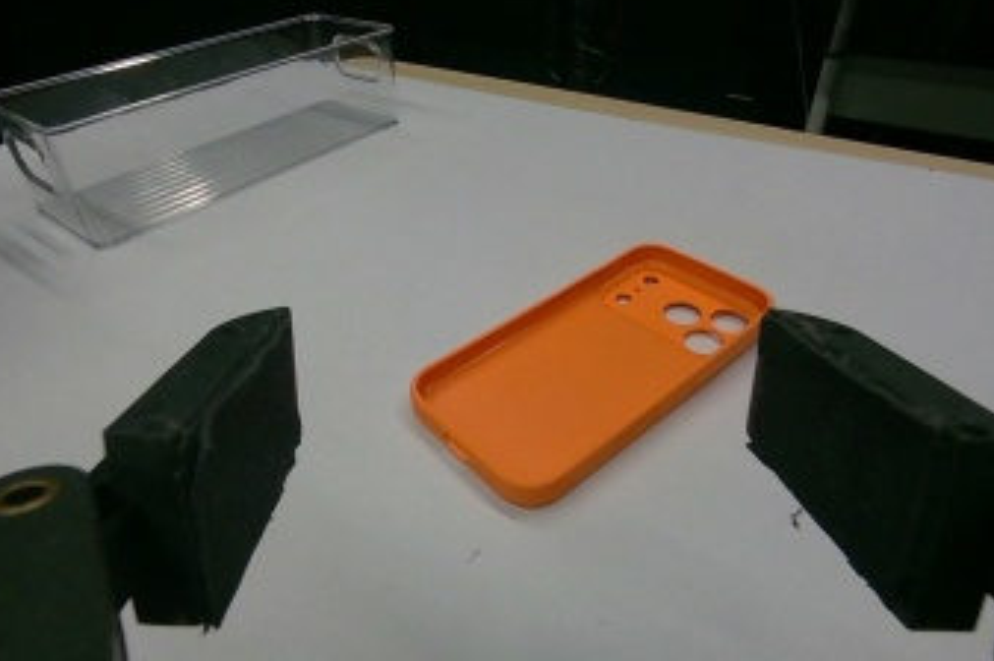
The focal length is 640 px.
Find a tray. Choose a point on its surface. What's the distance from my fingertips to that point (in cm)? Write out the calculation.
Where the fingertips would meet: pixel (518, 343), depth: about 11.2 cm
Tray: pixel (140, 137), depth: about 36.0 cm
Forward = object depth - fingertip depth = 36.0 - 11.2 = 24.8 cm
Right of the fingertips: about -19.3 cm
Down from the fingertips: about -10.2 cm
Distance = sqrt(forward^2 + right^2 + down^2) = sqrt(24.8^2 + (-19.3)^2 + (-10.2)^2) = 33.0 cm
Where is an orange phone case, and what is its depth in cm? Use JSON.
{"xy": [558, 388], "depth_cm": 25.7}
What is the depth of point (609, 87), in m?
2.024
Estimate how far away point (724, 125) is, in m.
0.531
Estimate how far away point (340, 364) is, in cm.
27.7
